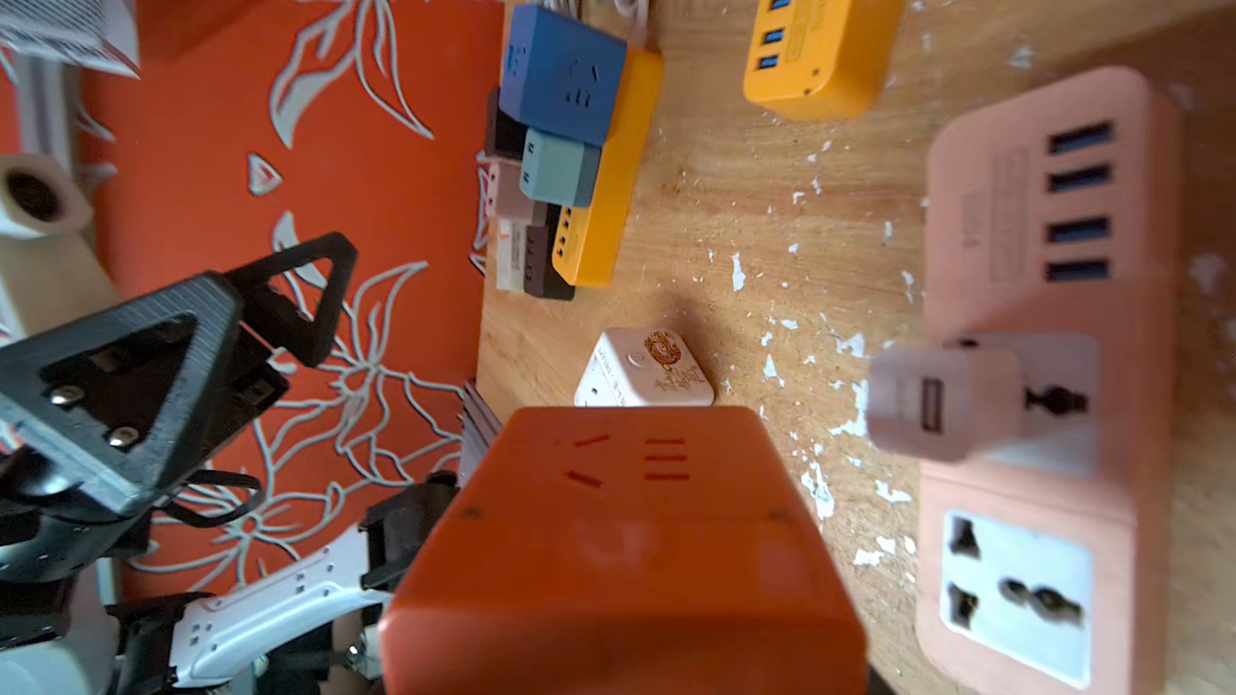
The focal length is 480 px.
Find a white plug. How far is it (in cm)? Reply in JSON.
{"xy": [947, 398], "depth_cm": 11.6}
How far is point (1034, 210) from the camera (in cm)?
13.1
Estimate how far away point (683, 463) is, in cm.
8.7
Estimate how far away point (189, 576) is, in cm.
63.1
